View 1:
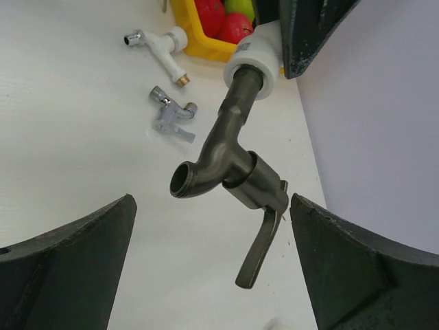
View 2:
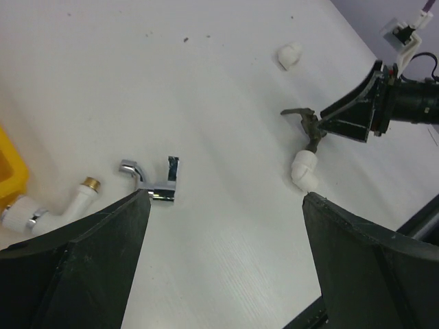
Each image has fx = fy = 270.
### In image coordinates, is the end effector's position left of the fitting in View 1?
Yes

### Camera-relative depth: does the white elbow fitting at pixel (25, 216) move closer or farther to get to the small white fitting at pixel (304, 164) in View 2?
farther

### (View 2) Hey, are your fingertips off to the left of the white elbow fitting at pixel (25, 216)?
No

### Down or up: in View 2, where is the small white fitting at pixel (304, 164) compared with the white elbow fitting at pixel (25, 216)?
up

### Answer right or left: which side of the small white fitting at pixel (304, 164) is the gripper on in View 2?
left

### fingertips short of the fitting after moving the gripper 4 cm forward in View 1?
Yes

